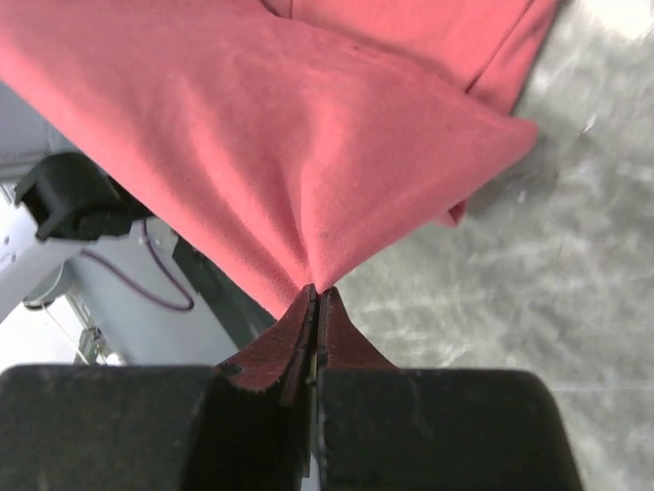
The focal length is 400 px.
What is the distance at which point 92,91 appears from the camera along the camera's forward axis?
204 mm

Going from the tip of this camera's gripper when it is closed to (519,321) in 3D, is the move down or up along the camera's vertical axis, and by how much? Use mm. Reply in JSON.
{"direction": "down", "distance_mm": 38}

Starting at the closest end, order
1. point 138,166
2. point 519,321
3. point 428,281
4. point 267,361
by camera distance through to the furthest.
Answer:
point 267,361 → point 138,166 → point 519,321 → point 428,281

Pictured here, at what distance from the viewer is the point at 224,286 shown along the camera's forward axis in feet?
1.592

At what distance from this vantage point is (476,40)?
242mm

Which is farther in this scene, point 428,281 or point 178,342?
point 178,342

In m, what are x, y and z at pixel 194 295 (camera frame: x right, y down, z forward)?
(-0.190, 0.070, 0.541)

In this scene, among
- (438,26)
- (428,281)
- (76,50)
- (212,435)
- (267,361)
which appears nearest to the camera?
(212,435)

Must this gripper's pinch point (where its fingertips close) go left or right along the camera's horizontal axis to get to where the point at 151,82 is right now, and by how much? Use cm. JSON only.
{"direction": "left", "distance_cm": 9.4}

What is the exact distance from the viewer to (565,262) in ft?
0.850

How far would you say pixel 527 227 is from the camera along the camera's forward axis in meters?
0.267

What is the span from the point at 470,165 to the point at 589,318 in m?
0.139

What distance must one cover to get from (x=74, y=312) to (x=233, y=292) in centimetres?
58.6

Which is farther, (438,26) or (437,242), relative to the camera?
(437,242)

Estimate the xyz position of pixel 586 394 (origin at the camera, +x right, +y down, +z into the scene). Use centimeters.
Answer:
(17.4, 10.5, 27.5)

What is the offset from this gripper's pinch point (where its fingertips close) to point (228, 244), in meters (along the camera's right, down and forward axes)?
(-0.039, -0.018, 0.018)

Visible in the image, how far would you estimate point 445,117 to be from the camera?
0.233 metres

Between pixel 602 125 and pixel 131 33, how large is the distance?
0.276 metres

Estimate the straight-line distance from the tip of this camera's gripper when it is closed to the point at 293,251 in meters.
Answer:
0.022

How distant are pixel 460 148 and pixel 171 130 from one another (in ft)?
0.497

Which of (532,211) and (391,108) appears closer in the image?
(391,108)

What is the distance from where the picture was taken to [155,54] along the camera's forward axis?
22.7 cm

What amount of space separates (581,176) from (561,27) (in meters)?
0.086

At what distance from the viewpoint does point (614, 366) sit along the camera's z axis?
0.260 metres

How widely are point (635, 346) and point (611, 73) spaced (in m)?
0.165

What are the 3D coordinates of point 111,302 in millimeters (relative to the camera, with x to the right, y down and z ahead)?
(-409, 107, 729)

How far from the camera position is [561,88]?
0.233m
